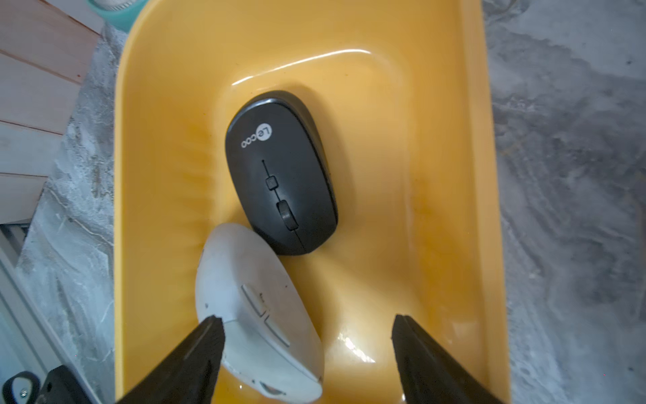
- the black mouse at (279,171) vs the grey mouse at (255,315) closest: The grey mouse
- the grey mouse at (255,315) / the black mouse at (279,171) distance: 2.9 inches
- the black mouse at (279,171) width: 2.4 inches
